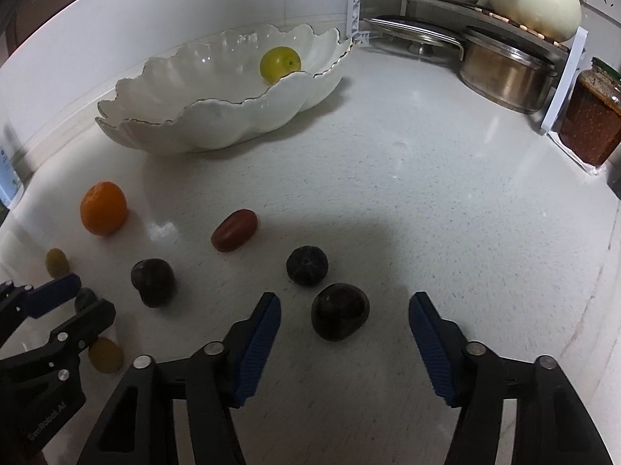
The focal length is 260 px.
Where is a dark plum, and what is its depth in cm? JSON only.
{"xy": [340, 311], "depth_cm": 11.0}
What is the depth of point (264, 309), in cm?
10.0
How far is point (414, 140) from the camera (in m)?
0.227
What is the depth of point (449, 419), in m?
0.096
